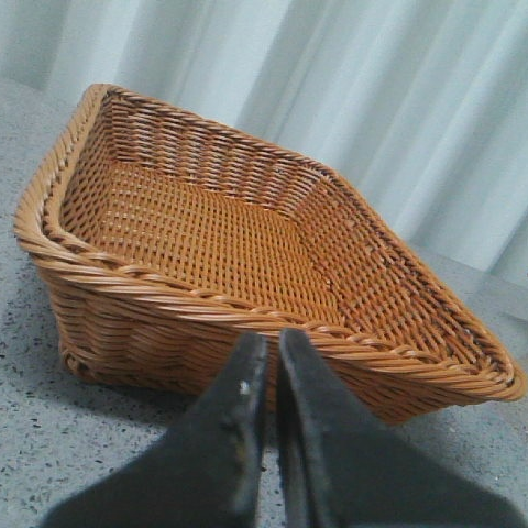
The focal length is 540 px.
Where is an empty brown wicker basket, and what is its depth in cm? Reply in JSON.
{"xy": [249, 235], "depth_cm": 42.7}
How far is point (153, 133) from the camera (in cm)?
46.7
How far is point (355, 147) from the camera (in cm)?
70.3
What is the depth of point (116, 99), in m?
0.448
